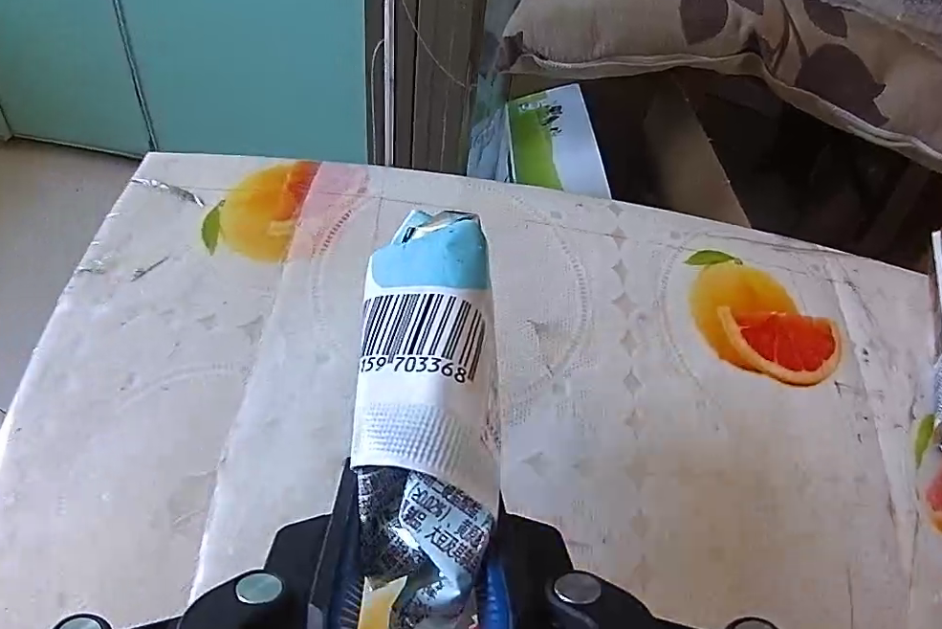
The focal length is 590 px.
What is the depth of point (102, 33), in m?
0.67
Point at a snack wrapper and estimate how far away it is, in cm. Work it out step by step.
Location: (426, 395)
Endpoints: (351, 454), (498, 452)
Size in the image = √((498 − 351)² + (454 − 452)²) = 147 px
Physical size ≈ 2.3 cm
Distance = focal length × physical size ÷ size in the image = 590 × 2.3 ÷ 147 = 9.2 cm
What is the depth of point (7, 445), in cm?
15.0
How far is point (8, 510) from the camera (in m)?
0.14
